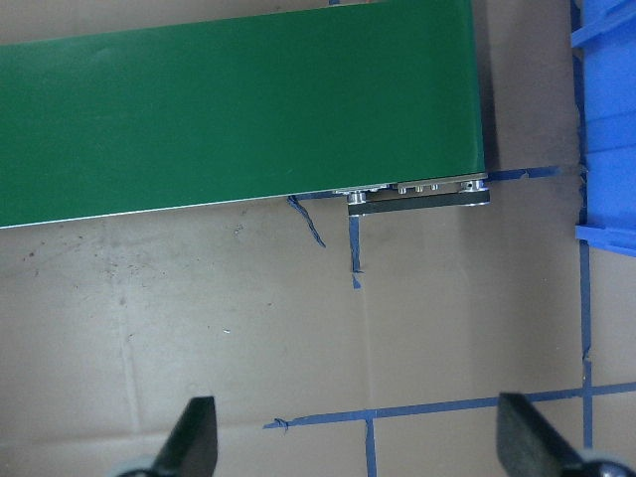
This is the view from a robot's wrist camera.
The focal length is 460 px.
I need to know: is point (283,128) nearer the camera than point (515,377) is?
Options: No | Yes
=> Yes
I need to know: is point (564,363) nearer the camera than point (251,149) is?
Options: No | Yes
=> No
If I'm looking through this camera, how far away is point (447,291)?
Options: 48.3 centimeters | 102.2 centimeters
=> 48.3 centimeters
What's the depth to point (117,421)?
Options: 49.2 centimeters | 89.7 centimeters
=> 49.2 centimeters
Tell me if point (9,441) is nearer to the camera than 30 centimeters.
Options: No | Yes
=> No
